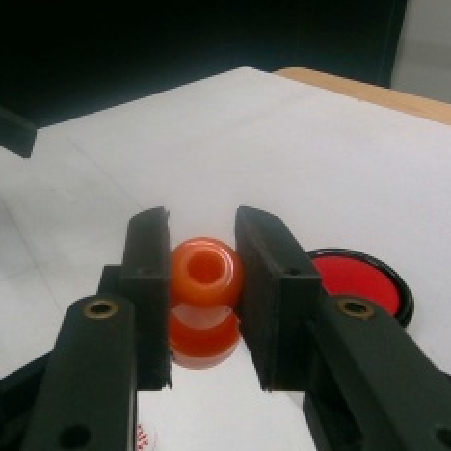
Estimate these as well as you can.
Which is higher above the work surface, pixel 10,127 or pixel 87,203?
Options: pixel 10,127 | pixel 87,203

pixel 10,127

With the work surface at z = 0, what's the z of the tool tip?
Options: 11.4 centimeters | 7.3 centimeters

11.4 centimeters

